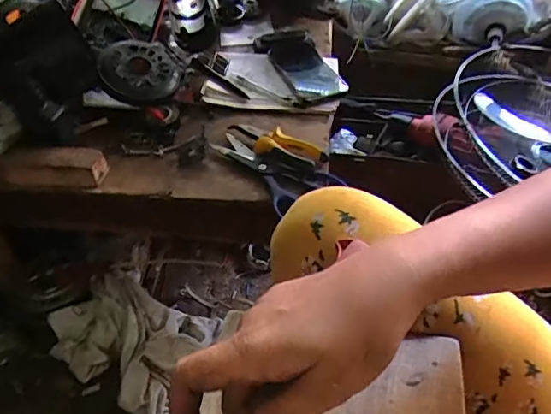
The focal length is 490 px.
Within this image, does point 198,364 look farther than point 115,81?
No

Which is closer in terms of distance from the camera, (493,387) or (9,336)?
(493,387)

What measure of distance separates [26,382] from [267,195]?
0.529m

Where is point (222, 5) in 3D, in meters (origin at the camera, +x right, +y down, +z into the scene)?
(-0.106, -0.406, 0.991)

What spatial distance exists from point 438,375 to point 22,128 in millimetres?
593

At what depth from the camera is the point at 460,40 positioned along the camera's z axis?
1.122 meters

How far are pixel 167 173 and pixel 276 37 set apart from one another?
1.266 feet

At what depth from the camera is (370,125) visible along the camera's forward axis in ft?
3.602

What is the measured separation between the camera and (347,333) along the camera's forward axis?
233 millimetres

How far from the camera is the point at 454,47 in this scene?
1.109 metres

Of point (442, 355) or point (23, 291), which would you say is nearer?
point (442, 355)

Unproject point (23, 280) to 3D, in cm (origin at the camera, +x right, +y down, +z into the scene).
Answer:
(-41.7, 12.2, 81.2)

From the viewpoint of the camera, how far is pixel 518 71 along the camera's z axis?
3.340ft

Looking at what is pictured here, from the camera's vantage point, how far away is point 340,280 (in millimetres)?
250

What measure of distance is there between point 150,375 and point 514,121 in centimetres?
78.4

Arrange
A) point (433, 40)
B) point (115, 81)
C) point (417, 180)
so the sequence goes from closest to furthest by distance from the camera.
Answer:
point (115, 81) < point (417, 180) < point (433, 40)

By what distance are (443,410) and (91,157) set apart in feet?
1.655

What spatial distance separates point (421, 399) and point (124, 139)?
1.841 ft

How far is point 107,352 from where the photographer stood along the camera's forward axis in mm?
807

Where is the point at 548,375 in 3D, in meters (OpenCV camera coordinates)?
(0.212, 0.130, 0.381)

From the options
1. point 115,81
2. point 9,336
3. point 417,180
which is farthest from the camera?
point 417,180

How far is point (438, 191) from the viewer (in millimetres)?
1001

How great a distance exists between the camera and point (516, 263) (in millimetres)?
275
